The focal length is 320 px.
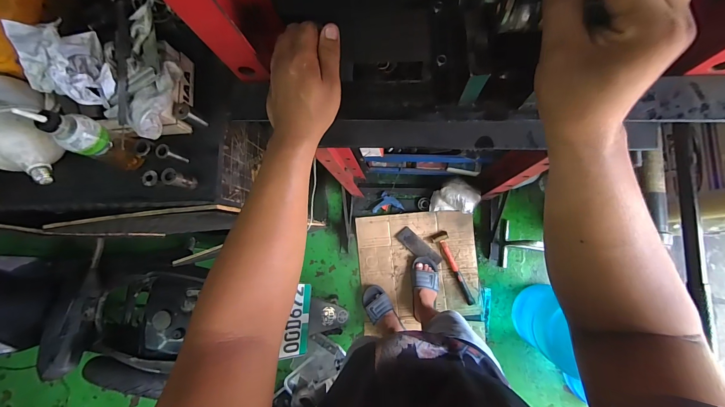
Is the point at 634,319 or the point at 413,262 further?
the point at 413,262

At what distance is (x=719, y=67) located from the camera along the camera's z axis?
13.82 inches

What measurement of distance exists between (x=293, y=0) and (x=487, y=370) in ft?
2.50

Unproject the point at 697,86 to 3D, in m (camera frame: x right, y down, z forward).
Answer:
(0.378, -0.131, 0.361)

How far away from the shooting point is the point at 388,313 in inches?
52.51

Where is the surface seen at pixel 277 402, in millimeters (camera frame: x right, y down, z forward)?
(-356, 837, 1345)

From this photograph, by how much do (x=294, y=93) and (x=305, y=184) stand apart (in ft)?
0.34

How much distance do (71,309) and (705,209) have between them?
6.443ft

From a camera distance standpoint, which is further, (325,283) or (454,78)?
(325,283)

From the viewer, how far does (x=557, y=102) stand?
0.24 meters

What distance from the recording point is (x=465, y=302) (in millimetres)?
1344

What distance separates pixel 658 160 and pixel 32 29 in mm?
1042

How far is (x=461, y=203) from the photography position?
1306mm

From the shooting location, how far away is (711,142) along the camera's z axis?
63.8 cm

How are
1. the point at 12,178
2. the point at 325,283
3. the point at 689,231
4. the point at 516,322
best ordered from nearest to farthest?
the point at 689,231
the point at 12,178
the point at 516,322
the point at 325,283

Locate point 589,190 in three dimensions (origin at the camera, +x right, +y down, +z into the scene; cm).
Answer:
(18.8, -1.0, 26.5)

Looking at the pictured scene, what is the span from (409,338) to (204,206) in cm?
45.5

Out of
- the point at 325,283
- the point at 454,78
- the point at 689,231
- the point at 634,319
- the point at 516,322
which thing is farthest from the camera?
the point at 325,283

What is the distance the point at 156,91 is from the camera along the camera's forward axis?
51.5 cm

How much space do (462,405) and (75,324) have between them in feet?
5.14

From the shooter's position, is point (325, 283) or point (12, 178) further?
point (325, 283)

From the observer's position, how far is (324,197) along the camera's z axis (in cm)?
147.8

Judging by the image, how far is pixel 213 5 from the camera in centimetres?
30.1
